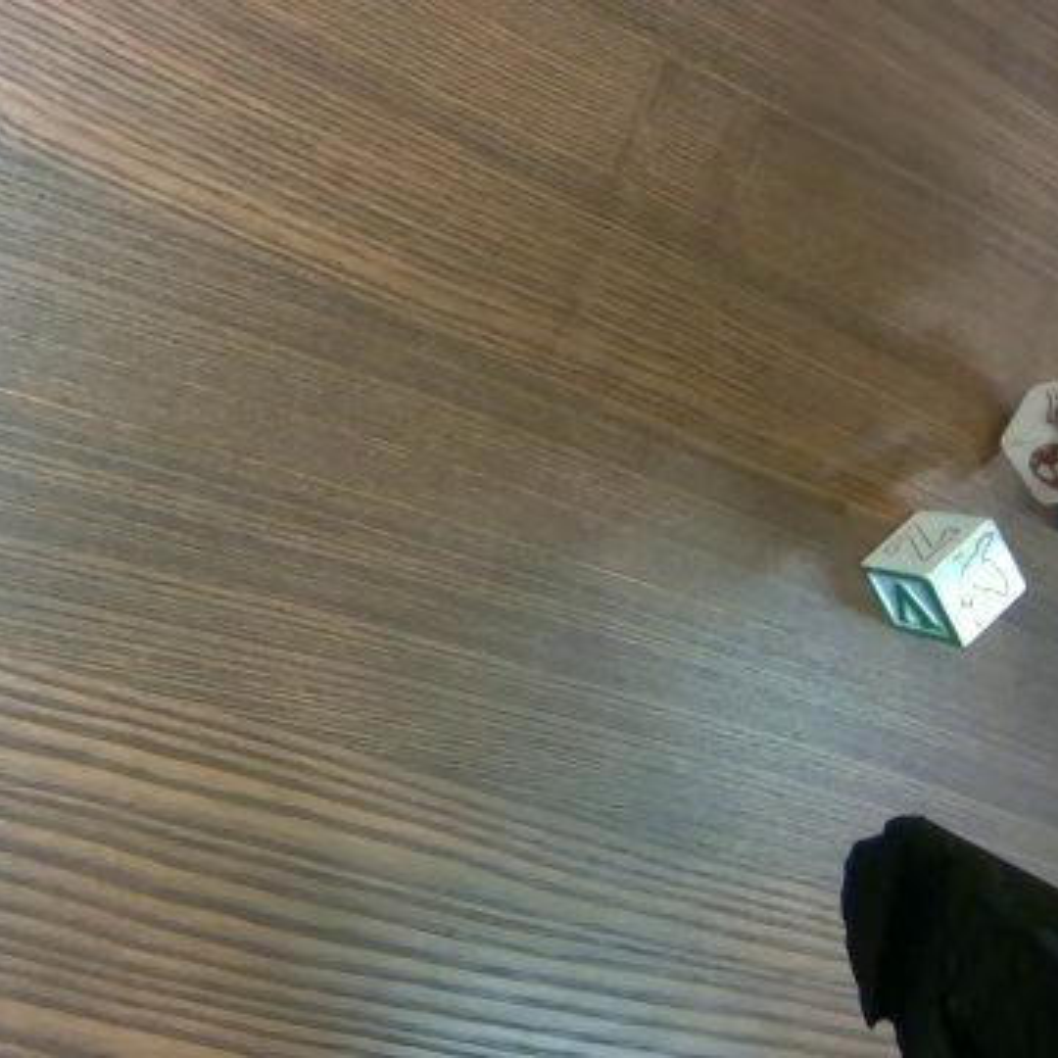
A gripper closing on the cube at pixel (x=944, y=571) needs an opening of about 0.044 metres.
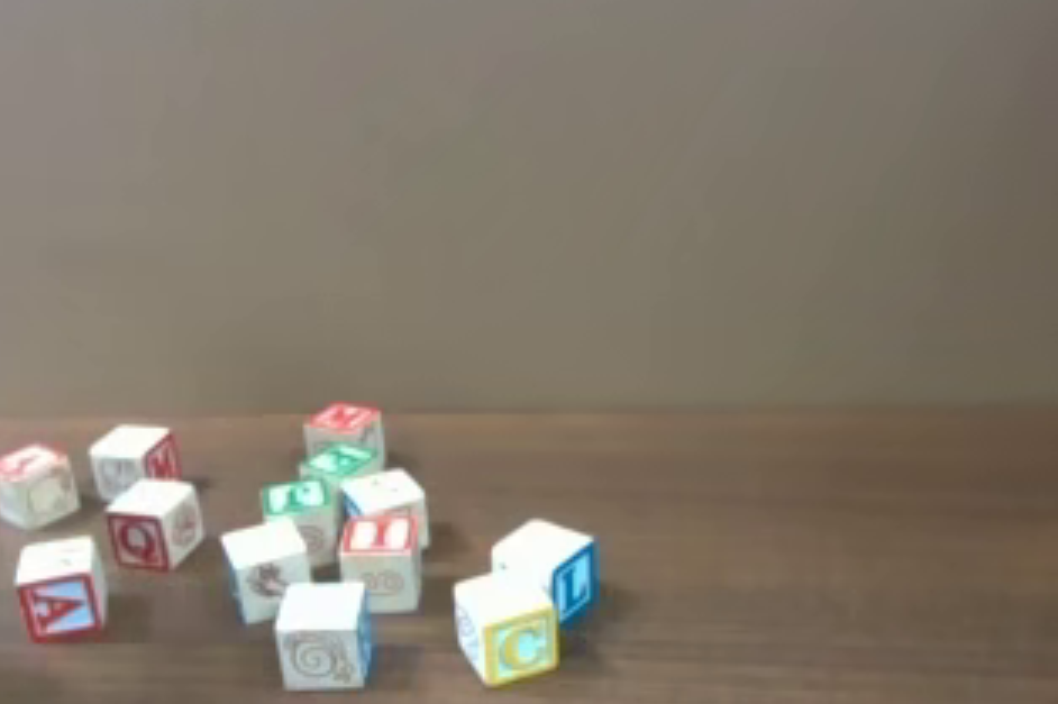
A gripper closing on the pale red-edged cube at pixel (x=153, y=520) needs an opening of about 0.041 metres.
